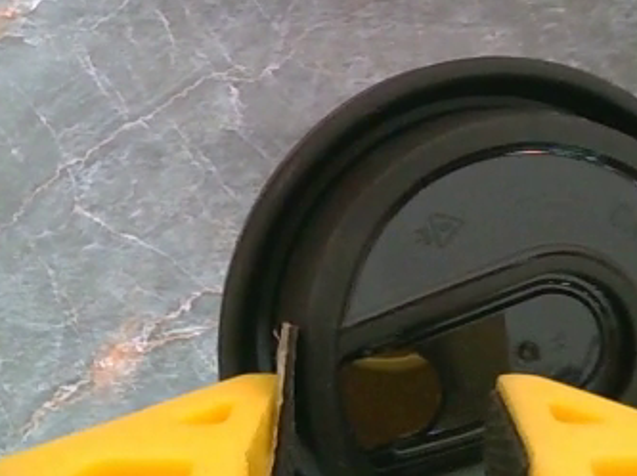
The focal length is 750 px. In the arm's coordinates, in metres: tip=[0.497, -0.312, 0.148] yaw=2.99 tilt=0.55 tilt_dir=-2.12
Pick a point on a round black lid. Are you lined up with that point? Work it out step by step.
Round black lid: at (542, 247)
Where the gripper would land: (375, 391)
Offset right in the picture ≈ 0.025 m
Offset up in the picture ≈ 0.018 m
Picture right, in the arm's axes = (cos(yaw), sin(yaw)) = (cos(2.99), sin(2.99)) = (-0.989, 0.151)
Picture up, in the arm's axes = (-sin(yaw), cos(yaw)) = (-0.151, -0.989)
Move = offset right × picture right + offset up × picture up = 0.025 × (-0.989, 0.151) + 0.018 × (-0.151, -0.989) = (-0.027, -0.014) m
Target = tip + move = (0.497, -0.312) + (-0.027, -0.014) = (0.470, -0.326) m
Distance to move = √((-0.027)² + (-0.014)²) = 0.030 m
Lined up (within 0.02 m)? 0.030 ≥ 0.02, so no
